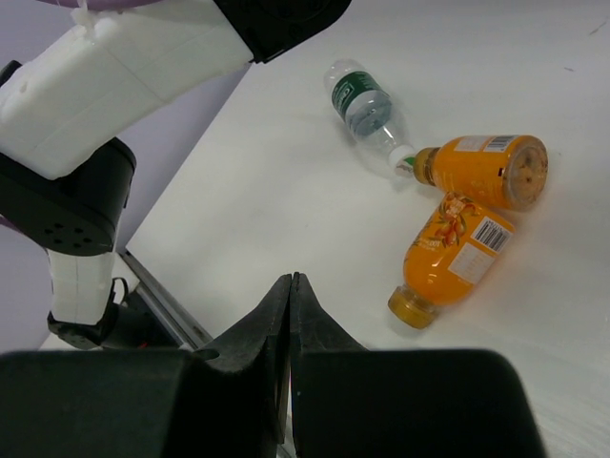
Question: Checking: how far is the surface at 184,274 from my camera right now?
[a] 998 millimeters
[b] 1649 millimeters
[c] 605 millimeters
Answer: c

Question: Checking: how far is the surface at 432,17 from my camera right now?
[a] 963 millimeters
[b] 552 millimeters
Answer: b

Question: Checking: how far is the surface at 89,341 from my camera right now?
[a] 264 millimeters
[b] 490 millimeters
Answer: b

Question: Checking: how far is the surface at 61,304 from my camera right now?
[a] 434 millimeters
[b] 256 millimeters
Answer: a

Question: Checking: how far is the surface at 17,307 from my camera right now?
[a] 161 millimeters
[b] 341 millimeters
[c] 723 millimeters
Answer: c

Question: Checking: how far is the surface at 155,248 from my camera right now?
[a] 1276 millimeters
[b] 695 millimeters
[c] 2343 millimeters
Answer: b

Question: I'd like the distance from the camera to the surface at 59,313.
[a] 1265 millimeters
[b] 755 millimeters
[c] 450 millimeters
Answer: c

